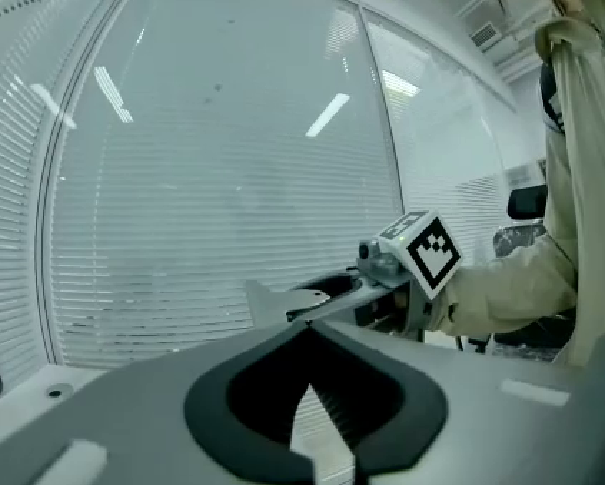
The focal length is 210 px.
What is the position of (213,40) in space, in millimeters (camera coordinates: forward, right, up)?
(550, -328, 703)

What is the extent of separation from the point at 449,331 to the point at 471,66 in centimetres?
222.7

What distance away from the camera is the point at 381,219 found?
0.739 metres

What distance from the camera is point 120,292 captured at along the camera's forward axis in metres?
0.482

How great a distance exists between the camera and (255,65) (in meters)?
0.600

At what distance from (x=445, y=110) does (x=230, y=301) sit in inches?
55.08

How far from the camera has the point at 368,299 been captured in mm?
186

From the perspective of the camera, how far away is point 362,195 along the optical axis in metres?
0.720

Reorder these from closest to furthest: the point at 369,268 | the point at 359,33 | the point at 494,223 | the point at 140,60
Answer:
the point at 369,268
the point at 140,60
the point at 359,33
the point at 494,223

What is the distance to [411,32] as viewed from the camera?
91.5 centimetres

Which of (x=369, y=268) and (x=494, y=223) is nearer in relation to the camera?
(x=369, y=268)

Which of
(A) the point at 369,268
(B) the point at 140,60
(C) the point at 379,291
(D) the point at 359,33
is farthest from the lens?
(D) the point at 359,33

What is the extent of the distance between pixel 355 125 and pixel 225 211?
565 mm

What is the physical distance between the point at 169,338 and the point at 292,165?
609mm

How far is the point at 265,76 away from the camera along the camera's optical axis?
2.011ft

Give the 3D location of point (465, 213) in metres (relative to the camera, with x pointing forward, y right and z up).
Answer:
(0.938, 0.841, 0.135)

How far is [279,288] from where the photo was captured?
2.006 ft

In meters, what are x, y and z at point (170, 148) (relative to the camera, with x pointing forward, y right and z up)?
(0.531, -0.378, 0.261)

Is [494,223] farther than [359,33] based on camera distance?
Yes

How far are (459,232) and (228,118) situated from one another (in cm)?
110.8

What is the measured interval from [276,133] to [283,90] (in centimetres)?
17.6

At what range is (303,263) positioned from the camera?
63.9 centimetres
